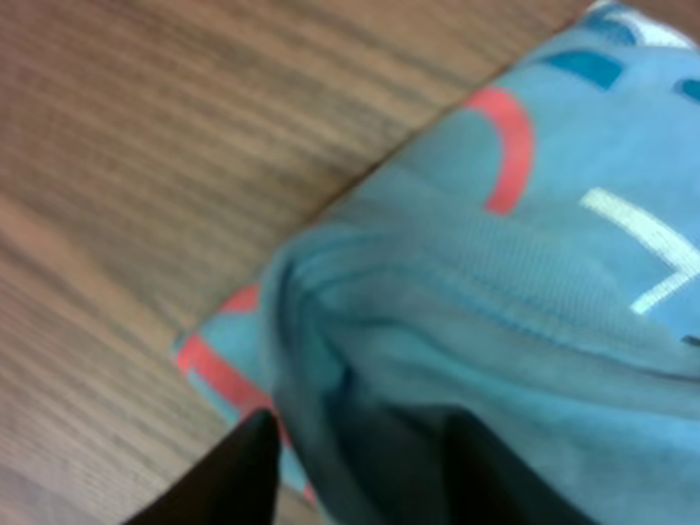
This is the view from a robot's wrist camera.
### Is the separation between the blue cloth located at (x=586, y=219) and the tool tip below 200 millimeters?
yes

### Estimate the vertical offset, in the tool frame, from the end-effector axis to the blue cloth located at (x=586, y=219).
33 millimeters up

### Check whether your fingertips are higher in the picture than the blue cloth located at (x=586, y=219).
no

